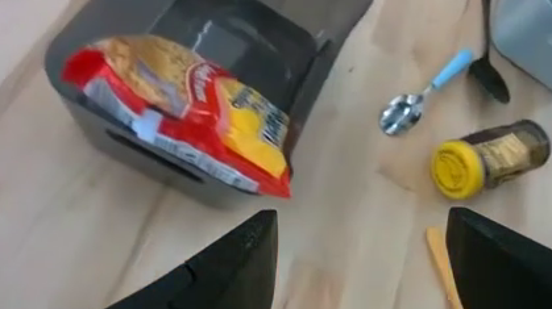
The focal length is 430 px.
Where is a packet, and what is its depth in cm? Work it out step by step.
Position in the image: (194, 113)
Edge pixels: (80, 50), (284, 155)
Span in pixels = √((284 − 80)² + (155 − 50)²) = 229 px
Real span ≈ 10.1 cm
Distance from the camera = focal length × real span / span in pixels = 430 × 10.1 / 229 = 19.0 cm
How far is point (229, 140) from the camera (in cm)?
20.1
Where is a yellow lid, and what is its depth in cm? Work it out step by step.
Position in the image: (457, 168)
Edge pixels: (431, 170), (484, 170)
Span in pixels = 484 − 431 = 53 px
Real span ≈ 4.7 cm
Distance from the camera = focal length × real span / span in pixels = 430 × 4.7 / 53 = 38.1 cm
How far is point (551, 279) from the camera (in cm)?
6.8
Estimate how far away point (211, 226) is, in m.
0.29
